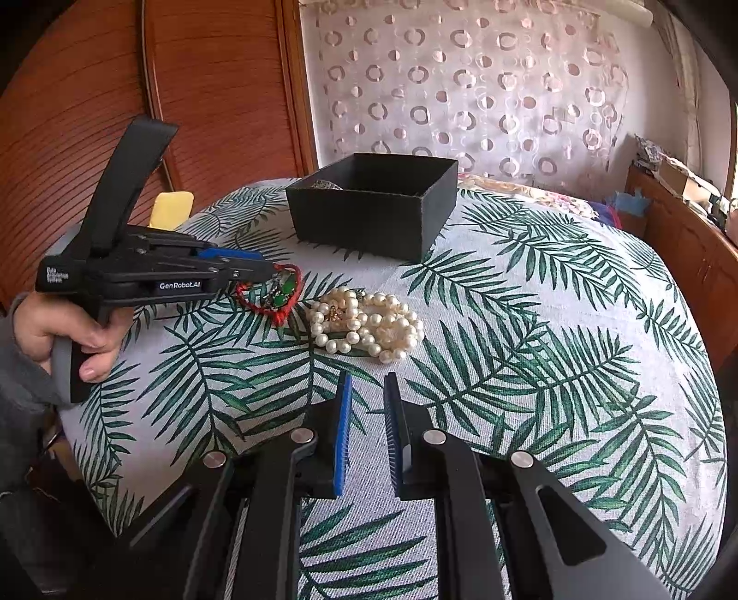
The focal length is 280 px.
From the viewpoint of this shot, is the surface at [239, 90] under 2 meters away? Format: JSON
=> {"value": true}
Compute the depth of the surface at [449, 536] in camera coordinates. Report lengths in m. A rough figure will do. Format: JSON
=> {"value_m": 0.04}
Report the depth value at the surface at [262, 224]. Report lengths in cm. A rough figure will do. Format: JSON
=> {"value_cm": 31}
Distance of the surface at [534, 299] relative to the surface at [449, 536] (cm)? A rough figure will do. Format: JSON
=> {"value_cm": 18}
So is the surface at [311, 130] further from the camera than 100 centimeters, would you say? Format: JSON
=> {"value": true}
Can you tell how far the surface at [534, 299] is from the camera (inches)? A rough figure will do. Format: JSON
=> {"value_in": 7}
